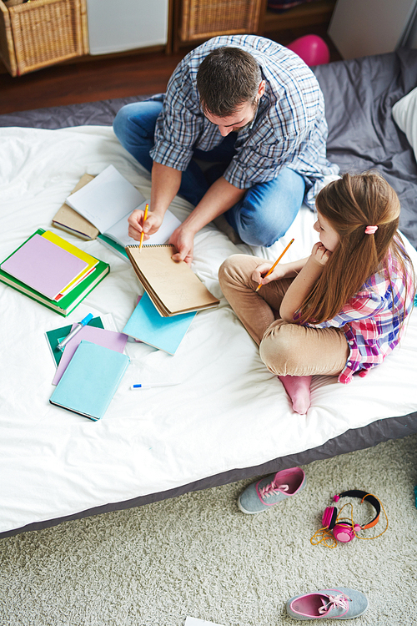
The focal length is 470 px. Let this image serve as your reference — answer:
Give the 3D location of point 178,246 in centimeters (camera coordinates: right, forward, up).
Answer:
(-8, 136, 19)

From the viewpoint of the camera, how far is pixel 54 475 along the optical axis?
1.03m

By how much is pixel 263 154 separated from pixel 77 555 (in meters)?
1.15

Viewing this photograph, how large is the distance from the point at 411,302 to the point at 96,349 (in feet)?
2.58

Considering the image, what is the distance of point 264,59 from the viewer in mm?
1232

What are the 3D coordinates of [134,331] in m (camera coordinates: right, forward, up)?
(-0.19, 1.21, -0.05)

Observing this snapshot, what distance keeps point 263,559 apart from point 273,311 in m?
0.65

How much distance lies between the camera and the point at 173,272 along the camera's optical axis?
1.30 m

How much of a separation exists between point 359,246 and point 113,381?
0.65 metres

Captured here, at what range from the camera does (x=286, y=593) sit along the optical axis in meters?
1.20

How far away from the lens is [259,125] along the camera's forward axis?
4.10 ft

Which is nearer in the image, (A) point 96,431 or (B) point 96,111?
(A) point 96,431

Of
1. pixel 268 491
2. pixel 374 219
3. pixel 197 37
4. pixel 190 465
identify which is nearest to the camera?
pixel 374 219

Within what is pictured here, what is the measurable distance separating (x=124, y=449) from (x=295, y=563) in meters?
0.57

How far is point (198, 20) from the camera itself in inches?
82.3

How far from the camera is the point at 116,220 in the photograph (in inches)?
55.4

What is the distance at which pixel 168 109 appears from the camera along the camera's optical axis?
1311 millimetres

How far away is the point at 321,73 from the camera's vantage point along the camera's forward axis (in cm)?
177

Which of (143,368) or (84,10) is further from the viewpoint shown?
(84,10)

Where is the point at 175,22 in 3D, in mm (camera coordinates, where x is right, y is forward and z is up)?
(-151, 2166, 1325)

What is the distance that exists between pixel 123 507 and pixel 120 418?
20 cm

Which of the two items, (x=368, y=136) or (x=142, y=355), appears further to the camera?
(x=368, y=136)

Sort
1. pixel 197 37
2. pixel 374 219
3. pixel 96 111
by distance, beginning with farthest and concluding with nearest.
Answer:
pixel 197 37 > pixel 96 111 > pixel 374 219
